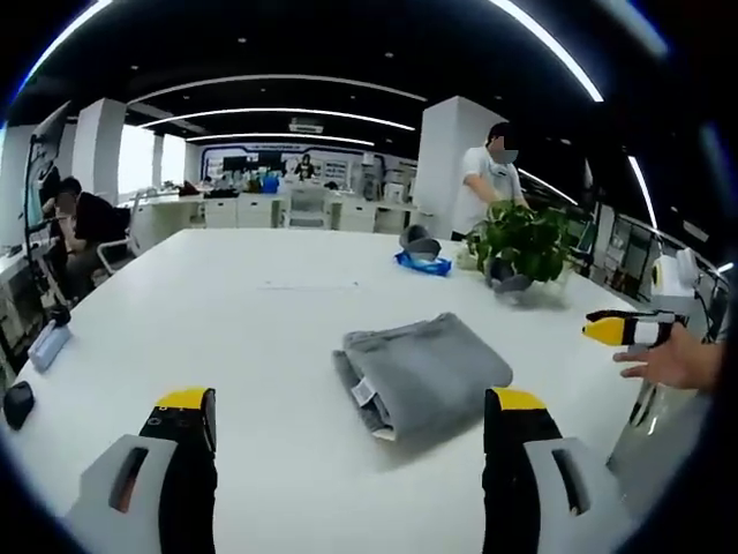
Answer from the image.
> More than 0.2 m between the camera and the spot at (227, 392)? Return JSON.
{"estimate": true}
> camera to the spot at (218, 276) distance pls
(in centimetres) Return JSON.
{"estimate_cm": 52.0}
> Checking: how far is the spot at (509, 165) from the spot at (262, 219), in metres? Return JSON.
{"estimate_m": 2.438}
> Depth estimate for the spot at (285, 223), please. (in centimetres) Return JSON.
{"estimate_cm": 263.1}
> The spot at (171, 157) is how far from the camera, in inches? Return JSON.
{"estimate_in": 168.0}
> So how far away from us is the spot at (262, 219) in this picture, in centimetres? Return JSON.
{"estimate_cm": 251.3}
